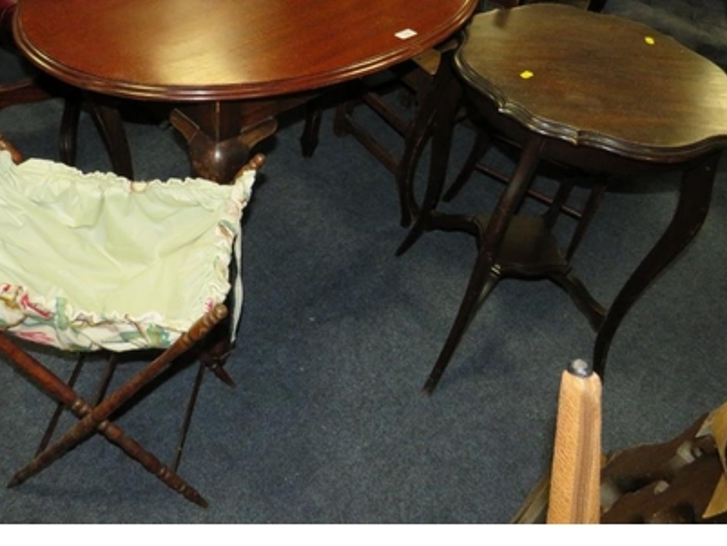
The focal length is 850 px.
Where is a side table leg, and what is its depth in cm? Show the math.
Position in the image: (662, 249)
Edge pixels: (595, 370), (718, 151)
Size in the image = sqrt((718 - 595)**2 + (370 - 151)**2) = 251 px
Real size ~ 39.0 cm
Distance from the camera = focal length * real size / size in the image = 850 * 39.0 / 251 = 132.1 cm
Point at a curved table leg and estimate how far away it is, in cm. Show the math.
Position in the image: (488, 254)
Edge pixels: (430, 392), (539, 138)
Size in the image = sqrt((539 - 430)**2 + (392 - 138)**2) = 276 px
Real size ~ 44.5 cm
Distance from the camera = focal length * real size / size in the image = 850 * 44.5 / 276 = 137.0 cm
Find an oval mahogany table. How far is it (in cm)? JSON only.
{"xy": [243, 13], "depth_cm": 126.9}
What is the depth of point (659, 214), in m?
1.960
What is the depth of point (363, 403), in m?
1.488
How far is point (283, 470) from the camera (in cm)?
138.5
